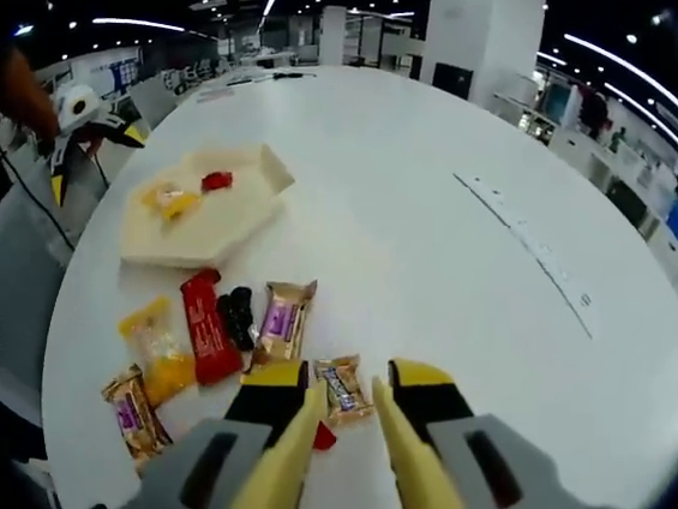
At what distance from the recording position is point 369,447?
0.383 ft

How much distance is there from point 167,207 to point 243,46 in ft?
22.497

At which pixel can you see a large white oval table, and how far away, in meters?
(451, 281), 0.203 meters

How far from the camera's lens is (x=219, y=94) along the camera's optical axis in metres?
0.738

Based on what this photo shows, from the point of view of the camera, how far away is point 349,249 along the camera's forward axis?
225 mm

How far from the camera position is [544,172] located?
407mm

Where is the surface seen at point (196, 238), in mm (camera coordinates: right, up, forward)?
(-140, 15, 219)

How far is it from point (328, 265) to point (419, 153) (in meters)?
0.281

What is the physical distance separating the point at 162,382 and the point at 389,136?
472 mm

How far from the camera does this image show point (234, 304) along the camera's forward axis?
17.1 centimetres

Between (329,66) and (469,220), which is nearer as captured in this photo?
(469,220)

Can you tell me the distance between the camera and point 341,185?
0.969 ft

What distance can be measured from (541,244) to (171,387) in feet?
1.304

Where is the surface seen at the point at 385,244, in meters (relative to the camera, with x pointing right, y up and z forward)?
(0.043, 0.009, 0.231)

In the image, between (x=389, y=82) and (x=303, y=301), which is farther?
(x=389, y=82)

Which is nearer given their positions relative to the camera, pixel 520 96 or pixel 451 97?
pixel 451 97

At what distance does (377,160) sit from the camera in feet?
1.139

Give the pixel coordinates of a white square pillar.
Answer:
(487, 29)

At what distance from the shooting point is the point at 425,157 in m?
0.366
